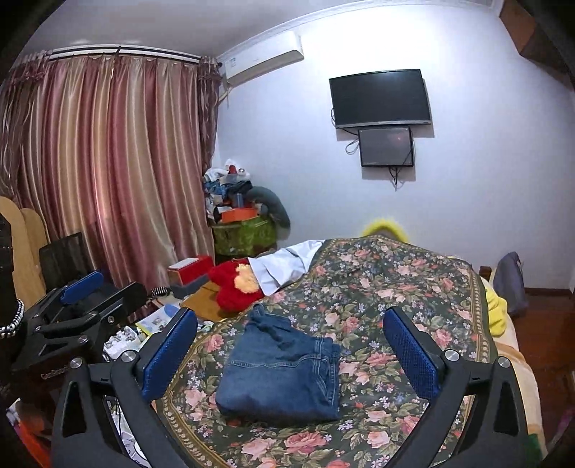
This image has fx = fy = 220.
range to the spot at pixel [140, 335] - 29.1 inches
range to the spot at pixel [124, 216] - 53.4 inches
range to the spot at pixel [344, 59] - 51.6 inches
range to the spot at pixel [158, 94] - 56.8 inches
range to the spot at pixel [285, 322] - 21.0 inches
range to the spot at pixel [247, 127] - 78.4 inches
